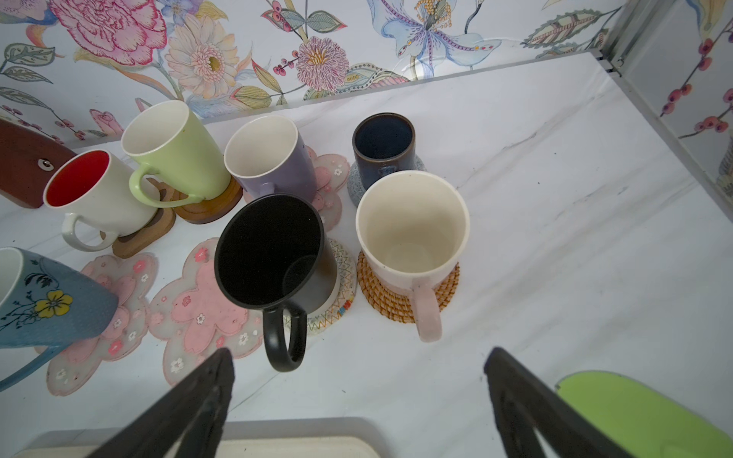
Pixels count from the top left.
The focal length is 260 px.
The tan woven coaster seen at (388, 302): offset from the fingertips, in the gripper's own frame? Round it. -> 0.03 m to the right; 0.10 m down; 0.14 m forward.
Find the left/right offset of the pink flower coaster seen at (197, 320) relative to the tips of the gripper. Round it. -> 0.18 m to the left.
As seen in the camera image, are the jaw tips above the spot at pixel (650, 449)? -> Yes.
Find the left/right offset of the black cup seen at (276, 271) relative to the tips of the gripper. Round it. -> 0.08 m to the left.
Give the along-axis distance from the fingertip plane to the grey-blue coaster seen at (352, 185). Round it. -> ~0.26 m.
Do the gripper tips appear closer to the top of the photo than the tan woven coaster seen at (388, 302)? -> No.
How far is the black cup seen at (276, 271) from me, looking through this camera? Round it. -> ~0.27 m.
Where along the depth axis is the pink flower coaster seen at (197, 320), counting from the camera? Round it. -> ~0.29 m.
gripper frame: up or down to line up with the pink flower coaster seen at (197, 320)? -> Down.
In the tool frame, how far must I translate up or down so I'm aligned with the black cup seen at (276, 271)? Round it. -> 0.08 m down.
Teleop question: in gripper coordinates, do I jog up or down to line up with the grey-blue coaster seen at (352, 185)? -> Down.
